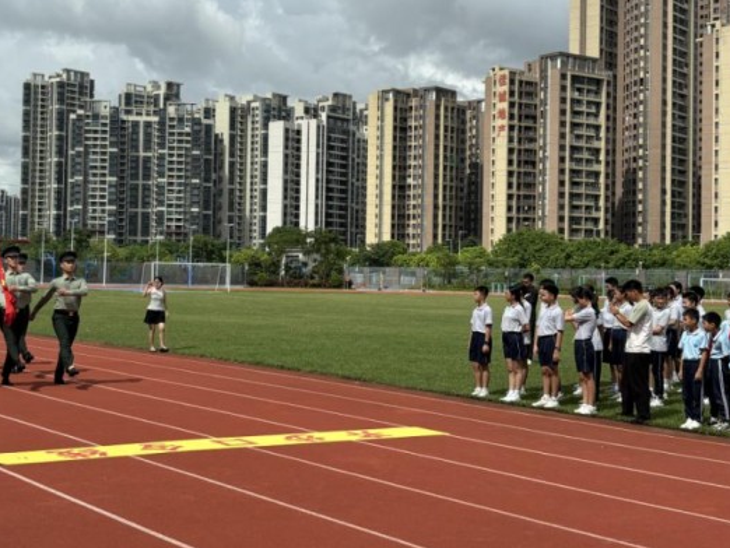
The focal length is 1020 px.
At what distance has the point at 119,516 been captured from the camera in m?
7.10

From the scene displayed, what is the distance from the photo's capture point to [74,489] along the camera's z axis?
7870 millimetres

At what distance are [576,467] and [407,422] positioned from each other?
283cm

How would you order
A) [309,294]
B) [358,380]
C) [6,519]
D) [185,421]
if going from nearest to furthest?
[6,519], [185,421], [358,380], [309,294]

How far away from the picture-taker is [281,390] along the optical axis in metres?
14.9

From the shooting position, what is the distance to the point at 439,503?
791cm

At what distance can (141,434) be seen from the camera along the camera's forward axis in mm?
10643

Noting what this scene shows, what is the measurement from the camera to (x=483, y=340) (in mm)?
14803

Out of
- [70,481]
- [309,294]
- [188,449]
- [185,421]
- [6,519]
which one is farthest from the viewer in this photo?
[309,294]

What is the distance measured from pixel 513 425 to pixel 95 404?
5152mm

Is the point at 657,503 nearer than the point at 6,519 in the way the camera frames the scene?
No

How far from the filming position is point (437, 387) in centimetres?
1564

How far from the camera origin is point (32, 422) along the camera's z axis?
36.4ft

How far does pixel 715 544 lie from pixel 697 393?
19.8 ft

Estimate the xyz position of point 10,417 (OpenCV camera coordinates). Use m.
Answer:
(-4.01, 1.62, 11.43)

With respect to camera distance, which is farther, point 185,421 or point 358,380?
point 358,380

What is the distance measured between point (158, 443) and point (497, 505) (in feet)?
12.2

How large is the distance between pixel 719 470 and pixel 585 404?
3926 millimetres

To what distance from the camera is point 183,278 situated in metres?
77.1

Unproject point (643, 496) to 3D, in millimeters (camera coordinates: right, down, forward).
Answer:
(2241, 1795, 8514)

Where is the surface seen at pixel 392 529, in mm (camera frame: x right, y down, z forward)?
(180, 1733, 7073)

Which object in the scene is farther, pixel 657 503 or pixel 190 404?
pixel 190 404

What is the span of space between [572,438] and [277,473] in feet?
13.5
